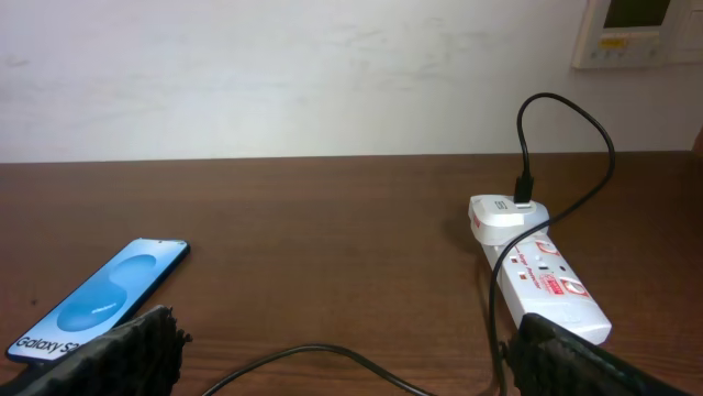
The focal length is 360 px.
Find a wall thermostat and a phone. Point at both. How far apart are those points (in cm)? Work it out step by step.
Wall thermostat: pixel (631, 28), depth ≈ 52.2 cm
Phone: pixel (103, 303), depth ≈ 32.6 cm
Gap across the image ≈ 73.1 cm
Depth gap = 52.2 − 32.6 = 19.6 cm
Straight-line distance = √(gap across the image² + depth gap²) = √(73.1² + 19.6²) = 75.7 cm
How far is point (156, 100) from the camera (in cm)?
59.3
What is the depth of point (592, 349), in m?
0.070
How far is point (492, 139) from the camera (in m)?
0.613
